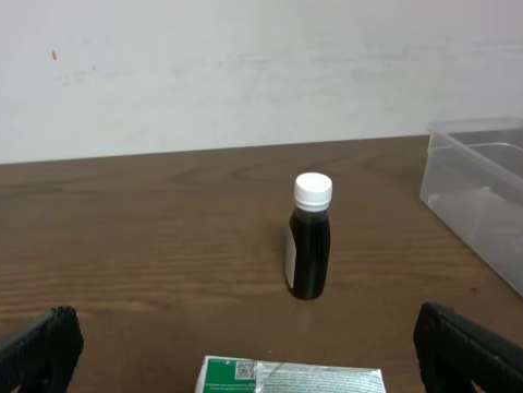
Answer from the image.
<question>Given that the bottle won't move, must the container seen at column 503, row 180 go left or right to reach it? Answer in JSON.</question>
<answer>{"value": "left"}</answer>
<question>Toward the container seen at column 503, row 180, does the bottle need to move up or down in the image? Answer in JSON.</question>
<answer>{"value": "up"}</answer>
<question>Would the fingertips stop short of being level with the container seen at column 503, row 180 if the gripper moved 400 mm the way it points? Answer in JSON.</question>
<answer>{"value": false}</answer>
